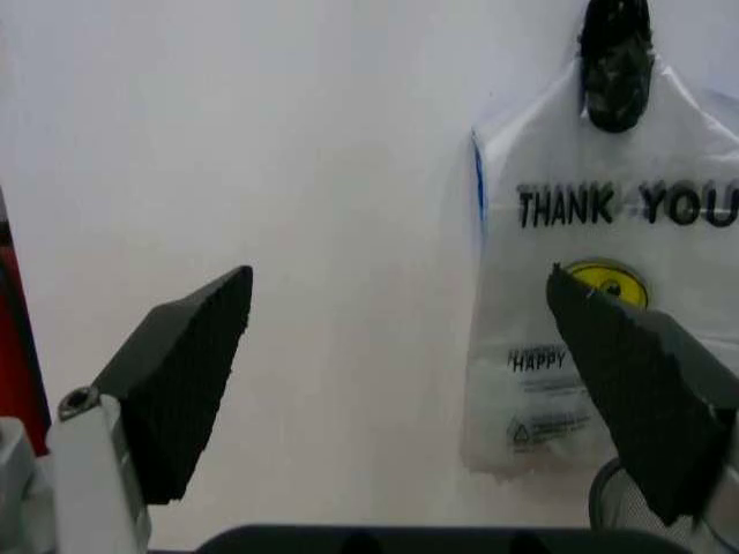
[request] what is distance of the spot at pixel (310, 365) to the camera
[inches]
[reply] 20.4 in
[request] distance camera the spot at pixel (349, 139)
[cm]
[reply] 46.4 cm
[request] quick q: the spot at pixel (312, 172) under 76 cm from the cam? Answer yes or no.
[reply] Yes
